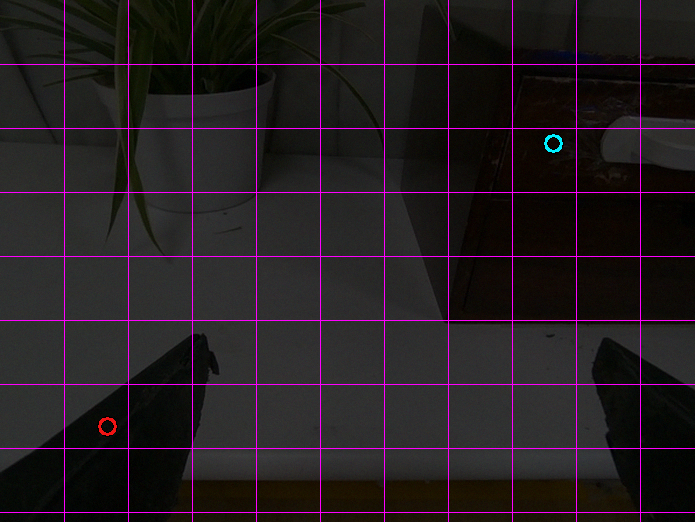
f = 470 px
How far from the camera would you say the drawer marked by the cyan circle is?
approximately 298 millimetres
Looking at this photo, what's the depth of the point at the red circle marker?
approximately 70 millimetres
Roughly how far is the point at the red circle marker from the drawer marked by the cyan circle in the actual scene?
approximately 301 millimetres
